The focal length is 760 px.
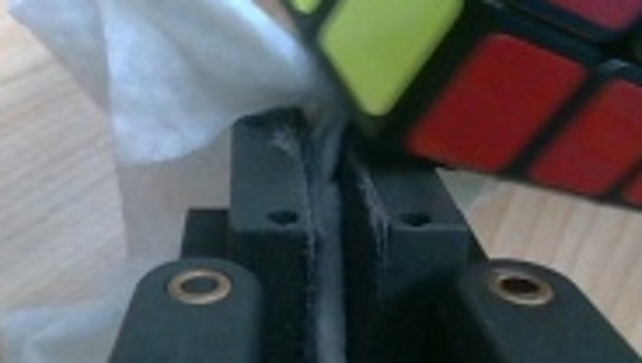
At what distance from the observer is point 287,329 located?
0.256 ft

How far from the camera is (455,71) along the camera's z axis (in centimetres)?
7.3

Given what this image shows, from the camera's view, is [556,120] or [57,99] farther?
[57,99]

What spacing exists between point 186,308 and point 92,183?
0.10 meters

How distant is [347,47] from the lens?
0.09 meters

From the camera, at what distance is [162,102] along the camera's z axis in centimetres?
9.6

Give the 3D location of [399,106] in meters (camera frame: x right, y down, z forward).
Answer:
(0.008, -0.008, 0.077)

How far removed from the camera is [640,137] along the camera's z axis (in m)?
0.09

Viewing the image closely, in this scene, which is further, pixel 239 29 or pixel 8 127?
pixel 8 127

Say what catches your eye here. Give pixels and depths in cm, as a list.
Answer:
- white wipe (158, 54): 9.3 cm

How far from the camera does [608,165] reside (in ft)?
0.30

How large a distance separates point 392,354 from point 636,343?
12.3 cm

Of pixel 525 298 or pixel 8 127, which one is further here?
pixel 8 127

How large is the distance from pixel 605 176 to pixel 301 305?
4.1cm

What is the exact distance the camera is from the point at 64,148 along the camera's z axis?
16.0cm

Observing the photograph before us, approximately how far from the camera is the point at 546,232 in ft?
0.63

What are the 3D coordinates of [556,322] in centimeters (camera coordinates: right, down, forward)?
(2.0, 1.2, 6.8)
